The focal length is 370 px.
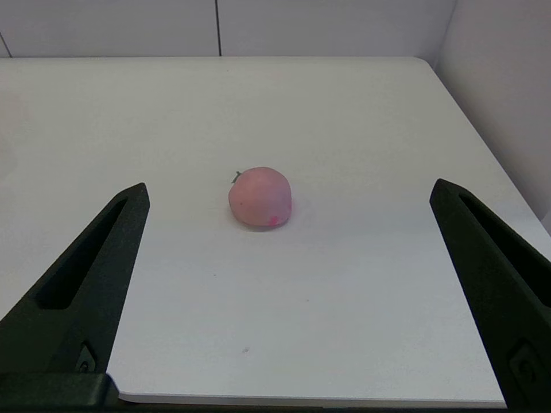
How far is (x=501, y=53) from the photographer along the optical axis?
0.482 metres

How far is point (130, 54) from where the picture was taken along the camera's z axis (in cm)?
66.1

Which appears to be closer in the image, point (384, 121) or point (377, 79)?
point (384, 121)

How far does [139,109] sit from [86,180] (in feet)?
0.529

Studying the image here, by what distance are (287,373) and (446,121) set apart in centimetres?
39.5

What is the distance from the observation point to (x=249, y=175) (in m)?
0.343

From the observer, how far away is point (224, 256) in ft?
1.057

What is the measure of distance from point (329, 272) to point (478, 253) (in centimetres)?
22.0

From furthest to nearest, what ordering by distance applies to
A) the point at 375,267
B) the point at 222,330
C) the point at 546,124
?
the point at 546,124, the point at 375,267, the point at 222,330

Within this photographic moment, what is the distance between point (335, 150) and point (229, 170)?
0.423 feet

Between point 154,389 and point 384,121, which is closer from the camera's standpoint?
point 154,389

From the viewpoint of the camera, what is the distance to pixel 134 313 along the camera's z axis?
27.9 cm

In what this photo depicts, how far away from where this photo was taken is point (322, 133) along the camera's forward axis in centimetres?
47.1

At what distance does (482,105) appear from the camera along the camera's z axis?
0.519 meters

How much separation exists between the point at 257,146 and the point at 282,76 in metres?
0.201

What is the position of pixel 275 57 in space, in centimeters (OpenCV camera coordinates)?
(-0.1, -26.2, 65.3)

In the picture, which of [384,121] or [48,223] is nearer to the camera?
[48,223]

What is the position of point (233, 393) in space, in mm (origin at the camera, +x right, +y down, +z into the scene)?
(-28, 123, 240)

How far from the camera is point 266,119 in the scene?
49.7 centimetres

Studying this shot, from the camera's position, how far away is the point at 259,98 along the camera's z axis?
53.8 cm

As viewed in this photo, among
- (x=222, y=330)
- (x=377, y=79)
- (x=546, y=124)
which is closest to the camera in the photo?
(x=222, y=330)

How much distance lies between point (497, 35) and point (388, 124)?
0.179 meters

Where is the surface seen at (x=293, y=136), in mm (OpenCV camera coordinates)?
(21, -88, 466)
